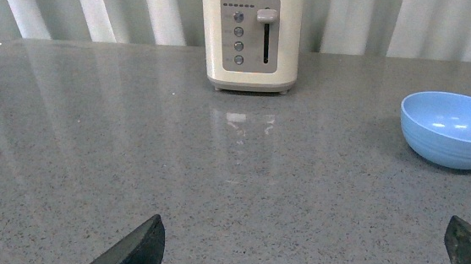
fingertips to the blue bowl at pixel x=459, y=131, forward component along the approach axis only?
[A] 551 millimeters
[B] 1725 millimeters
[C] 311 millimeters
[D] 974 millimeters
C
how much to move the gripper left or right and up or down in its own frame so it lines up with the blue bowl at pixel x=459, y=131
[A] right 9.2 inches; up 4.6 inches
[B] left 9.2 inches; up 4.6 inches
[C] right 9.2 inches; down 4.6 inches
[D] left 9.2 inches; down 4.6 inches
C
